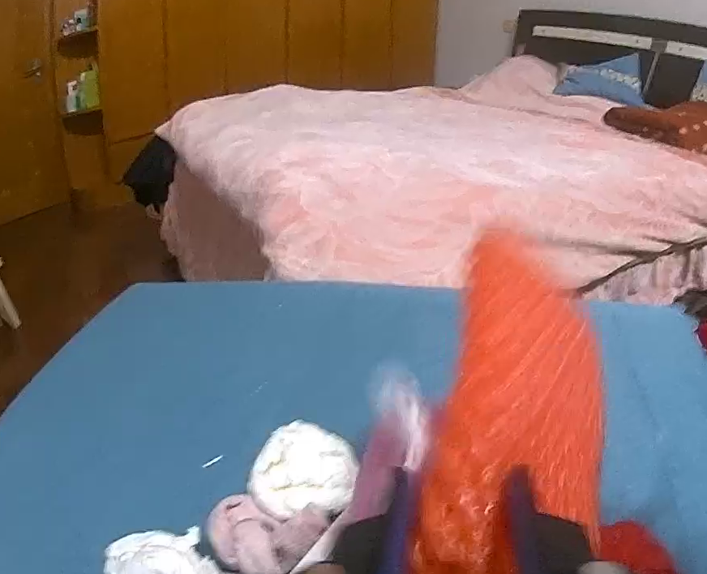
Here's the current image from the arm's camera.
1. Does the surface at (492, 569) appear closer to the camera than the surface at (538, 74) in this picture? (yes/no)
yes
2. Does the surface at (254, 16) appear closer to the camera than the surface at (493, 182) in this picture? (yes/no)
no
3. Does the surface at (237, 207) appear closer to the camera than the surface at (74, 370) in this picture? (yes/no)
no
4. Please determine how far apart the surface at (74, 370) and the surface at (538, 74) are.
approx. 2405 mm
5. Camera-to-surface at (591, 310) range?
approx. 427 mm
